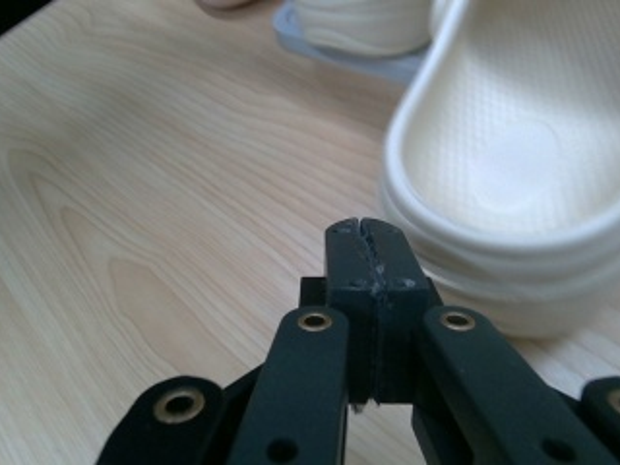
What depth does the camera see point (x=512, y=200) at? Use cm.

16.3 cm

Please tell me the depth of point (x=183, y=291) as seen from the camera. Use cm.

19.5 cm

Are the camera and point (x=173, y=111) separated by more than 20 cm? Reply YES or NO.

YES

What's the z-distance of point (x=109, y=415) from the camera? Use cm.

17.3 cm

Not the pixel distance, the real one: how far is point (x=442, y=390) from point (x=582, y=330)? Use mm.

109 mm

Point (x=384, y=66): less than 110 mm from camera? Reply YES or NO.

NO

